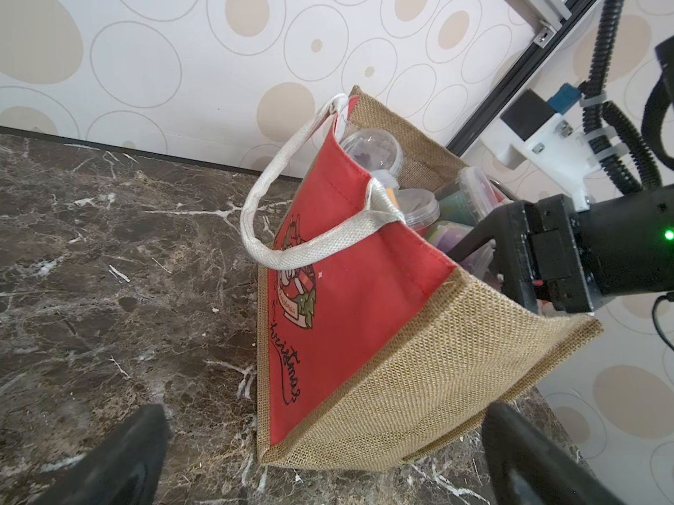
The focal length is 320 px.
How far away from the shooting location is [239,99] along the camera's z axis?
19.43 inches

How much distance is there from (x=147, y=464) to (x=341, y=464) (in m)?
0.261

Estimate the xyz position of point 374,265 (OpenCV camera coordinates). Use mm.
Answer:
(24, 7, 218)

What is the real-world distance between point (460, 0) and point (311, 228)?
497 millimetres

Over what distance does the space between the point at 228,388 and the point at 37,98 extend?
0.407 meters

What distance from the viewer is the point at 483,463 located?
43.9cm

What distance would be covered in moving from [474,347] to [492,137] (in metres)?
0.144

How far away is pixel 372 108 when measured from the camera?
0.322 meters

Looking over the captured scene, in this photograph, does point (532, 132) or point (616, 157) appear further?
point (532, 132)

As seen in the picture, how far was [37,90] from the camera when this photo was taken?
0.374 metres

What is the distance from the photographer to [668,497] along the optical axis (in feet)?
1.758

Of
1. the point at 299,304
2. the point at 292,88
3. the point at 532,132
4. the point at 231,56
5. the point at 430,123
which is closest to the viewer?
the point at 532,132

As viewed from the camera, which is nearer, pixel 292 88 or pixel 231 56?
pixel 231 56

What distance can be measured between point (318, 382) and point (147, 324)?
18.2 cm

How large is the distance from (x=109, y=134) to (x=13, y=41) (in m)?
0.130

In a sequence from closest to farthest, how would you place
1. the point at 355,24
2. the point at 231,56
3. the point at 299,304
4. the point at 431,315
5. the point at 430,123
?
the point at 431,315, the point at 299,304, the point at 231,56, the point at 355,24, the point at 430,123

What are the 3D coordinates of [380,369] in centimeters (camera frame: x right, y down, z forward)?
(2.7, 6.9, 21.0)

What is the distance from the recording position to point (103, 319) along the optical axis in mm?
299

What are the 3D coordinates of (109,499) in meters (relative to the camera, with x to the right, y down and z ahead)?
(-0.050, 0.051, 0.071)

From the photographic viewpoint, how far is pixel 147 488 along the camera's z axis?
0.282 feet

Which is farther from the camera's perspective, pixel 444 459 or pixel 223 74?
pixel 223 74

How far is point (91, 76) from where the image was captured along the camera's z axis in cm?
38.8

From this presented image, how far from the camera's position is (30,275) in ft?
0.940
